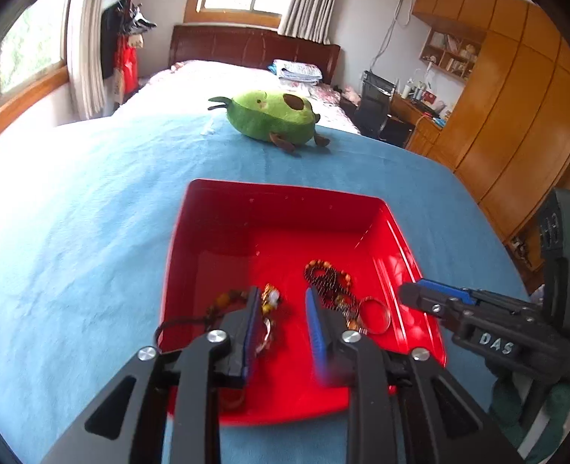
What distance separates point (289, 288) from the camera? No need to be exact. Tell me briefly. 26 centimetres, roughly.
How far is point (277, 197) away from point (470, 342)? No need to be exact. Tell me briefly. About 24 centimetres, straight-line.
Determine whether point (470, 342) is positioned farther from the camera than point (381, 336). No
In this photo, does point (186, 244) lie less than 50 centimetres from the point the shot was taken from? Yes
Estimate the camera's range to point (437, 93). No need to be exact. Tell me briefly. Maybe 208 centimetres.
